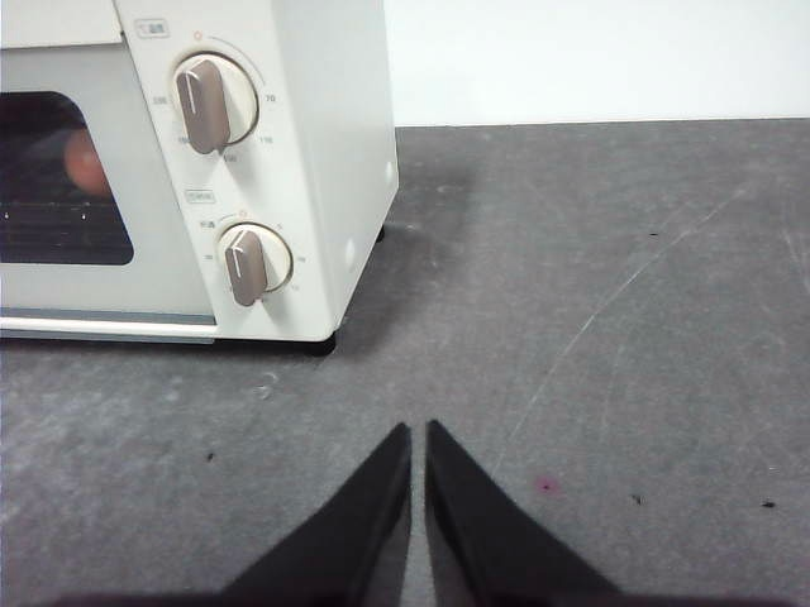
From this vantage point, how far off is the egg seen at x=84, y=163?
That's 0.263 meters.
